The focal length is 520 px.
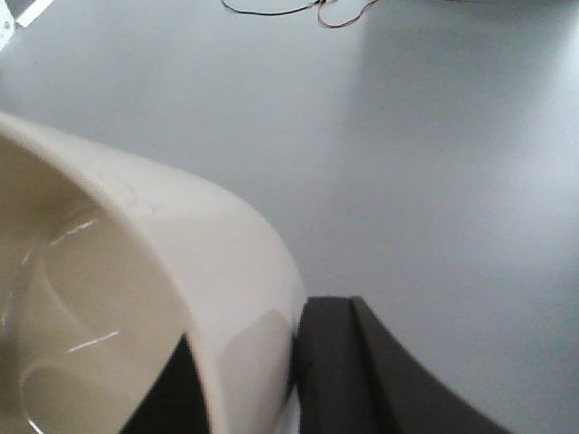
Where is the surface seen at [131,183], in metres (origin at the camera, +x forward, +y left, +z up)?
(0.106, 0.033, 0.007)

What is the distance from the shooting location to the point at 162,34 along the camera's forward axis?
225.8cm

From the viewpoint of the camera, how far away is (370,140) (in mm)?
1681

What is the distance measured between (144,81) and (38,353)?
1983mm

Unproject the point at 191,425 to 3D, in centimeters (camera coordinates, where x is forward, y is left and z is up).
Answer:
(8.3, 1.5, -3.3)

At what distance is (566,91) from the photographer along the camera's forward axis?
70.61 inches

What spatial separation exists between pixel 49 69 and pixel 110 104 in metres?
0.422

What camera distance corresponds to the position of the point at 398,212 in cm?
146.5

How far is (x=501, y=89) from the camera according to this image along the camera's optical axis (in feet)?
5.990

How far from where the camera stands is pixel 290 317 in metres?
0.117

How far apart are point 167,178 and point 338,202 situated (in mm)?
1385

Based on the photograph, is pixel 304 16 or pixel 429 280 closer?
pixel 429 280

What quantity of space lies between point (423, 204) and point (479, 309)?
34.9cm

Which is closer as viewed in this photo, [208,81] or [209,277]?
[209,277]

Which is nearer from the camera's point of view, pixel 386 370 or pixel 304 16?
pixel 386 370

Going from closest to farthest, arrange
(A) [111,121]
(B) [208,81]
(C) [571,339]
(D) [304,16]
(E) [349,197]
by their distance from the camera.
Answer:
1. (C) [571,339]
2. (E) [349,197]
3. (A) [111,121]
4. (B) [208,81]
5. (D) [304,16]

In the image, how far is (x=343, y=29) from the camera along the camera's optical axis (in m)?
2.184

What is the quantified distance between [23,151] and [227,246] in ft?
0.262

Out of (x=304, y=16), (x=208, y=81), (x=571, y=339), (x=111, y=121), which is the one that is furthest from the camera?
(x=304, y=16)

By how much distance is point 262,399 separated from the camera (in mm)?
94

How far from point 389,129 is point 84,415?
1.632m

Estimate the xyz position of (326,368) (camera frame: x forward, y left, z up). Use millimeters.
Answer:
(101, -7, -29)

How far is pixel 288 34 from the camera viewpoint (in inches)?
86.37
